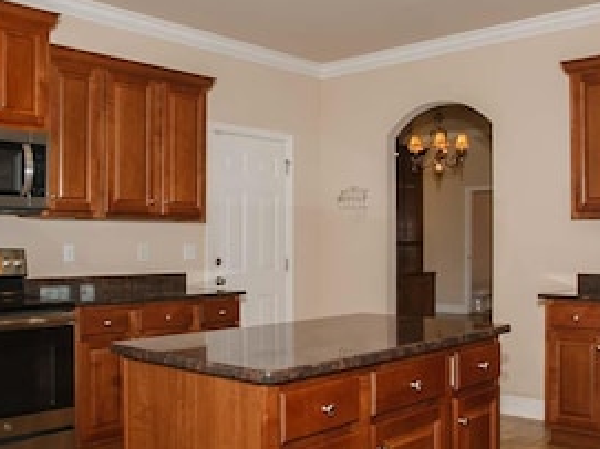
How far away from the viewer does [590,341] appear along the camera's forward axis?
444 centimetres

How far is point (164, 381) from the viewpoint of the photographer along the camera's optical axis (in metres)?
2.14

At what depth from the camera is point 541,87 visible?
17.0 feet

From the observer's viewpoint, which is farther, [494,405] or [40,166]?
[40,166]

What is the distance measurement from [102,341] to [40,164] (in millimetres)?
1061

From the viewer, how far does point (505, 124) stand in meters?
5.33

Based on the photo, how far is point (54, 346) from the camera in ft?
12.8

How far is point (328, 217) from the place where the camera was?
6404 mm

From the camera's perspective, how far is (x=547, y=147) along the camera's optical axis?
16.9ft

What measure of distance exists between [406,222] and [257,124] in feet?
6.08

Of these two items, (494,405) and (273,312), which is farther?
(273,312)

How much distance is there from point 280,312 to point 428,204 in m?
5.92

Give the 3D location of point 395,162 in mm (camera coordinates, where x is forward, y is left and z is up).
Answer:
(6131, -785, 515)

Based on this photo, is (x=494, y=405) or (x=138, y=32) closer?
(x=494, y=405)

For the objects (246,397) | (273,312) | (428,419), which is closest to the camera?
(246,397)

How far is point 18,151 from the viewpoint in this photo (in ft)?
12.9

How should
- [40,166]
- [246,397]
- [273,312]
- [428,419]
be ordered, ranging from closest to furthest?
[246,397], [428,419], [40,166], [273,312]

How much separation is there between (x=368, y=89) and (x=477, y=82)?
1.00m

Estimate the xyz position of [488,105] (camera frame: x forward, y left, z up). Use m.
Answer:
(5.43, -1.37, 0.88)

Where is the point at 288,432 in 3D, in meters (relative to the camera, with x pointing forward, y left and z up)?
(1.95, 0.03, -0.56)

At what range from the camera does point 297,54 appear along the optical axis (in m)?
6.06

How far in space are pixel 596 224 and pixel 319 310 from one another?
2.42m

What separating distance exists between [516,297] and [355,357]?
3.40 metres
